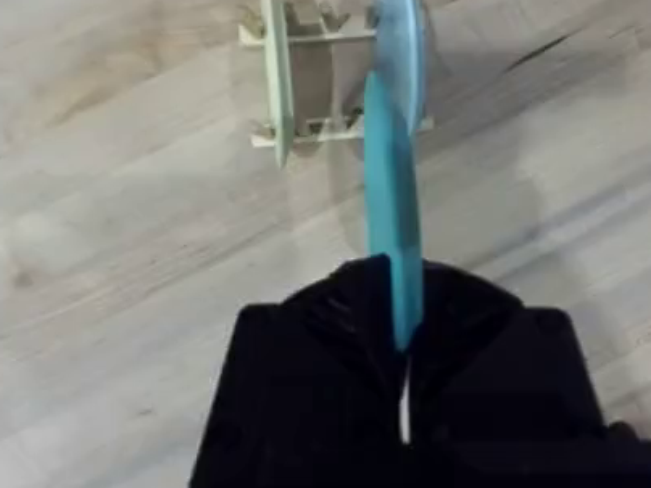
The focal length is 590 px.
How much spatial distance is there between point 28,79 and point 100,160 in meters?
0.07

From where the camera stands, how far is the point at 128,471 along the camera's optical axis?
0.47 m

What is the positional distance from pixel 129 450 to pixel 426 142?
0.32m

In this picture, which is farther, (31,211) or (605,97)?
(31,211)

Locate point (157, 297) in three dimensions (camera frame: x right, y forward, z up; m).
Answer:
(-0.121, 0.448, -0.038)

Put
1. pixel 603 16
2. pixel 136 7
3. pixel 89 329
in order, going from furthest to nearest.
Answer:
pixel 89 329, pixel 136 7, pixel 603 16

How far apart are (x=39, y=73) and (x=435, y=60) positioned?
10.92 inches

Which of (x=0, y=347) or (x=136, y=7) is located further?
(x=0, y=347)

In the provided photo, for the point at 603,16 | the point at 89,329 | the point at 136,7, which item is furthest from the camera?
the point at 89,329

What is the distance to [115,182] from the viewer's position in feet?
1.45

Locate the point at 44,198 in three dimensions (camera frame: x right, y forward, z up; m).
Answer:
(-0.198, 0.446, 0.033)

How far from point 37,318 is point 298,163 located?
0.724 feet

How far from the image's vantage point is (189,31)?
42.3 cm

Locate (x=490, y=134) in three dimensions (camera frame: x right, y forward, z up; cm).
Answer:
(11.9, 41.3, 7.9)

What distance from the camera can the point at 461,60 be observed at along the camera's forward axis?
1.340 ft

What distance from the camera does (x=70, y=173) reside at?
443mm

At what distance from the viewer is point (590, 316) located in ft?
1.39

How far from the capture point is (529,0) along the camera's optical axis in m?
0.40

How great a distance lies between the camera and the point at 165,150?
17.13 inches

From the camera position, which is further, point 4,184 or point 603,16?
point 4,184

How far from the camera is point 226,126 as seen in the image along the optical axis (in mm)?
429

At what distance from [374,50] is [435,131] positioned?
71 millimetres

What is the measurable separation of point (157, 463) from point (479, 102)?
35.8cm
